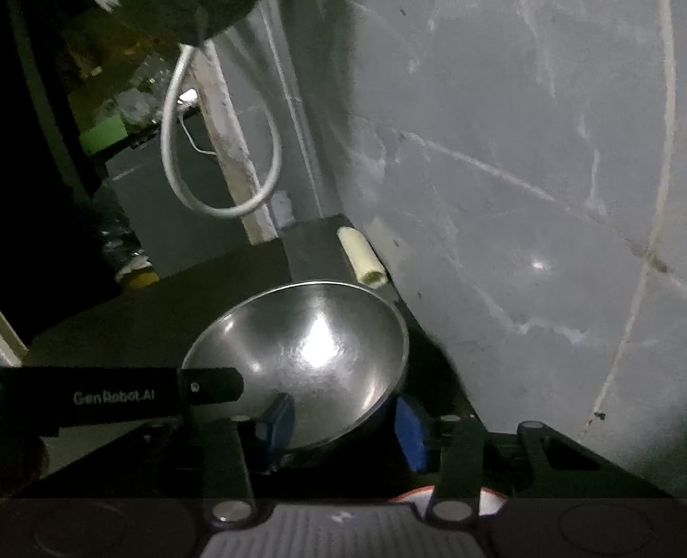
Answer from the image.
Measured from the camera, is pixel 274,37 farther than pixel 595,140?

yes

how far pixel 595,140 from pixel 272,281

It's about 32.3 cm.

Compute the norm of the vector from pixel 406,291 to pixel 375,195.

Approximately 7.7 cm.

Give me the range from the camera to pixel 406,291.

I'd say 28.1 cm.

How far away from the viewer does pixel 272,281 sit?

Looks like 36.3 cm.

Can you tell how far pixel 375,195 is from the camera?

That's 28.2 cm.

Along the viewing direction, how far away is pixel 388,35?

I'd estimate 14.8 cm.

